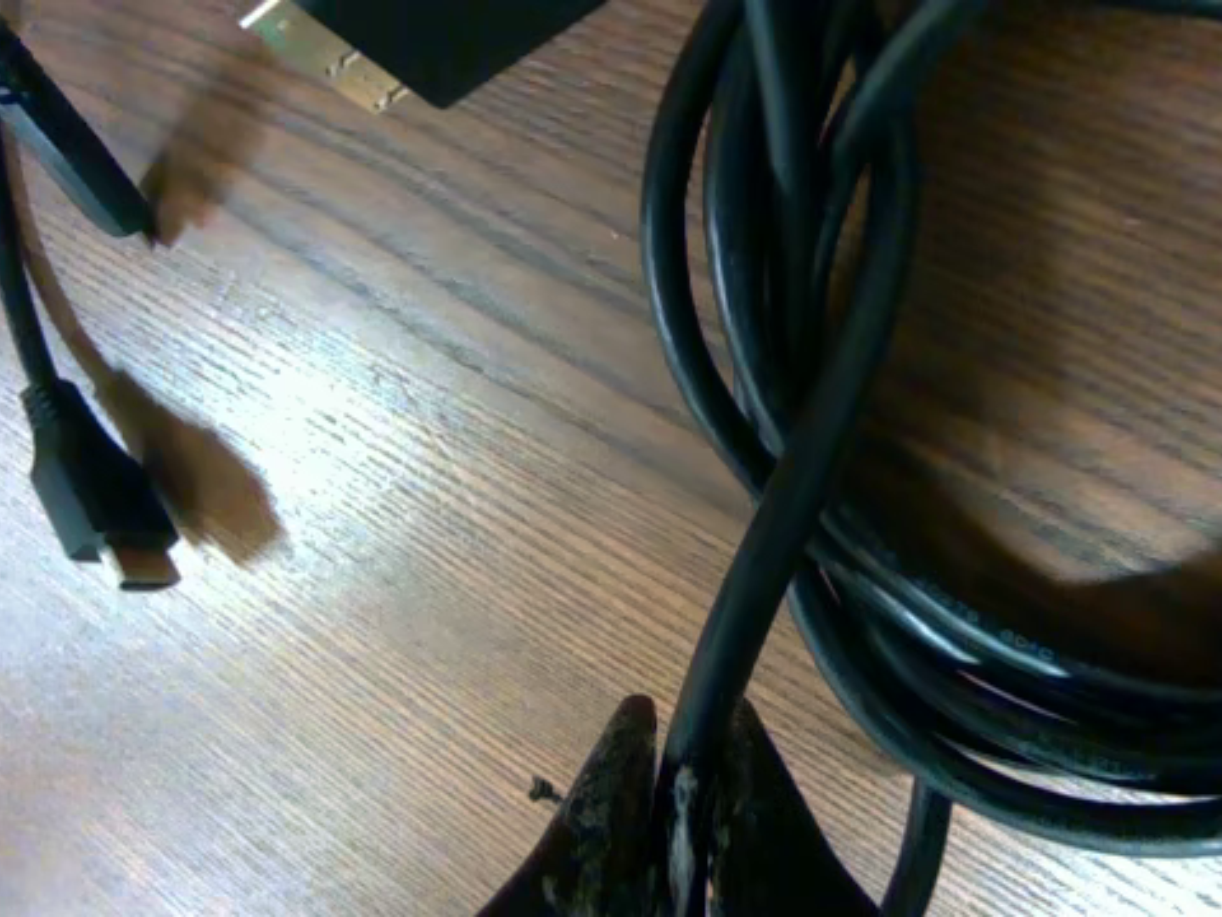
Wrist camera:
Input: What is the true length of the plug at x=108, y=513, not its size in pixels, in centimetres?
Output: 4.9
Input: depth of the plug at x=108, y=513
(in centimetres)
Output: 17.0
